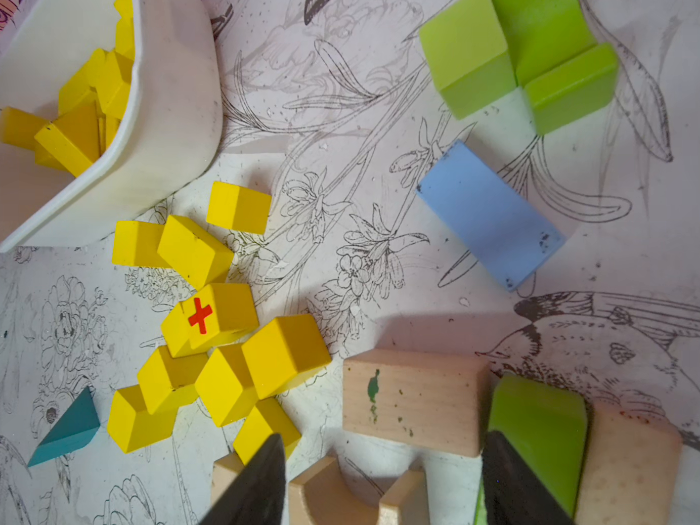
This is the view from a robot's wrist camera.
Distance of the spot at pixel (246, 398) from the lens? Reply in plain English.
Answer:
About 194 mm.
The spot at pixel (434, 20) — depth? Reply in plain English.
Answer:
Somewhere near 139 mm.
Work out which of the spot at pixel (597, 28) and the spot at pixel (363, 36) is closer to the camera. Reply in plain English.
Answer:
That's the spot at pixel (597, 28).
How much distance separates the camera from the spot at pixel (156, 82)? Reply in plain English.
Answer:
203 mm.
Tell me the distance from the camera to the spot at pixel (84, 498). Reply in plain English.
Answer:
Looks like 333 mm.
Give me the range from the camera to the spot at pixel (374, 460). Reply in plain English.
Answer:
175 mm, roughly.
